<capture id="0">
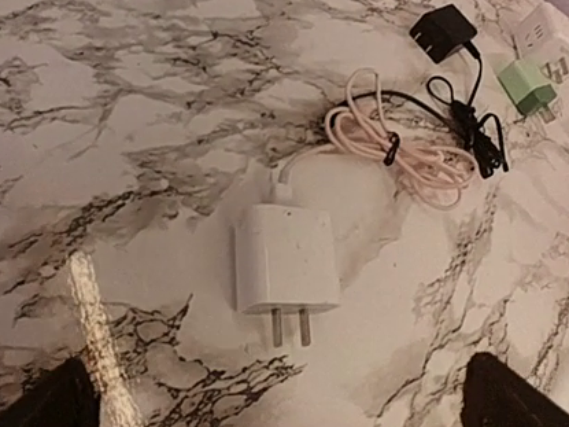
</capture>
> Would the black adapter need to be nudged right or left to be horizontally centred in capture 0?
left
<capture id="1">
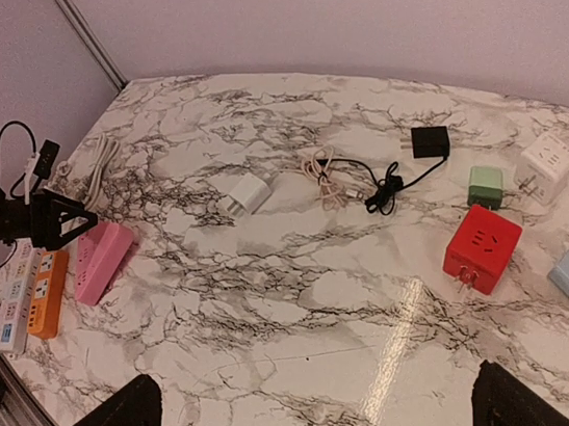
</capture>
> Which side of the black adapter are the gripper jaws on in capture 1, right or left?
left
